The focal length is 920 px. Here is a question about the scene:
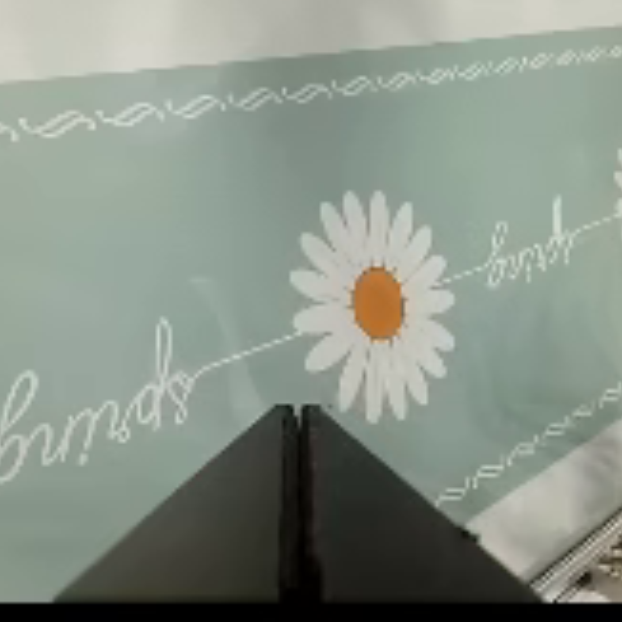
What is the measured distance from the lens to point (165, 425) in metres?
0.389

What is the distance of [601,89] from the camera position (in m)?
0.649

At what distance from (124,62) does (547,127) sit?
12.42 inches

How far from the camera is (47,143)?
0.365 m

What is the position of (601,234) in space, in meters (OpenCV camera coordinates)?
(0.200, -0.053, 0.632)

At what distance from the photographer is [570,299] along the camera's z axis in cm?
60.0

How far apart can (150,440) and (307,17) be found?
0.229 metres

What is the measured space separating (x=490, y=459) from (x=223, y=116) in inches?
9.85

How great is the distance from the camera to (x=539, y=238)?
1.913 feet

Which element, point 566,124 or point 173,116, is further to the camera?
point 566,124

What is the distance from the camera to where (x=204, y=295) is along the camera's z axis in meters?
0.408

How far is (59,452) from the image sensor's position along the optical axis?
35.7 centimetres

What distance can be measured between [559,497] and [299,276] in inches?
9.56

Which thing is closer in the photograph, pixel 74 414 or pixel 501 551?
pixel 74 414

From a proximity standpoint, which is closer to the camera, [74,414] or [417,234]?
[74,414]

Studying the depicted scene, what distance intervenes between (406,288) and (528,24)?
0.221m

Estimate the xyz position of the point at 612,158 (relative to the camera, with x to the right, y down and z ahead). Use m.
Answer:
(0.215, -0.109, 0.653)

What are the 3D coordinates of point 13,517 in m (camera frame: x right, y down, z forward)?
(-0.111, 0.077, 0.342)

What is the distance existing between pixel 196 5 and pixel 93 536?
239 millimetres

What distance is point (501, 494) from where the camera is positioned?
0.533 meters

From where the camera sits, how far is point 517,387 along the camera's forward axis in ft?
1.814
